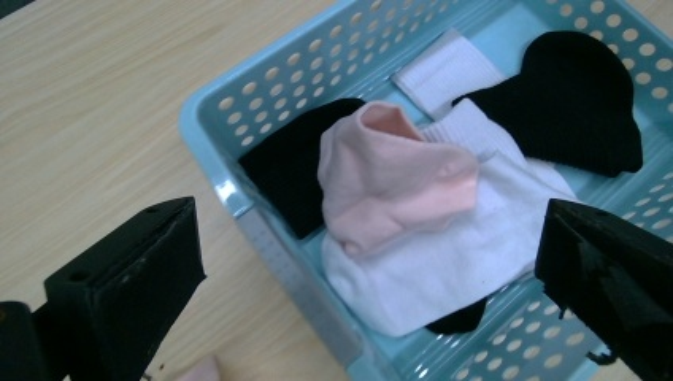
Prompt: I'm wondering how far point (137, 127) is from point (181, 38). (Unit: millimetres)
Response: 82

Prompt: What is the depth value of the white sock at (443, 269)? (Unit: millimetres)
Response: 218

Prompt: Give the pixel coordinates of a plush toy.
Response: Not in the image

